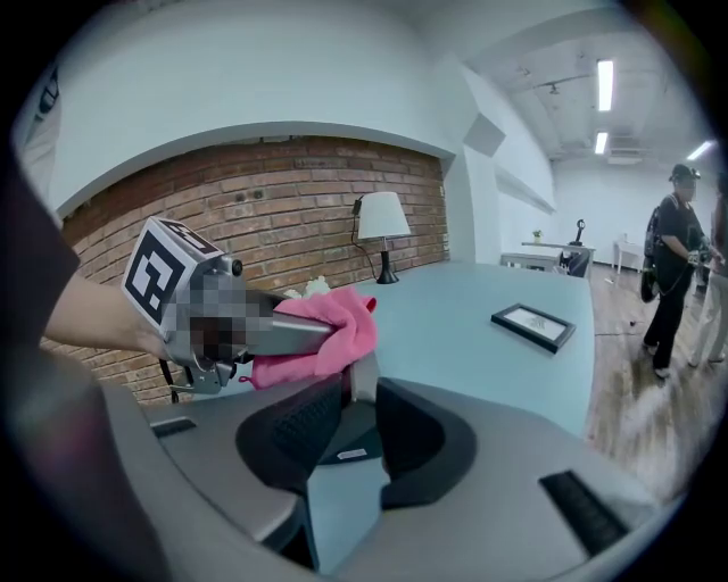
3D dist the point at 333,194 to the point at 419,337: 64.8 cm
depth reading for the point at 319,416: 7.9 cm
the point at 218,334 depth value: 10.3 cm
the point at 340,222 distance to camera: 70.2 cm
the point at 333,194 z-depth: 66.5 cm
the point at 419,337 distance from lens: 31.8 cm
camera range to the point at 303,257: 66.0 cm
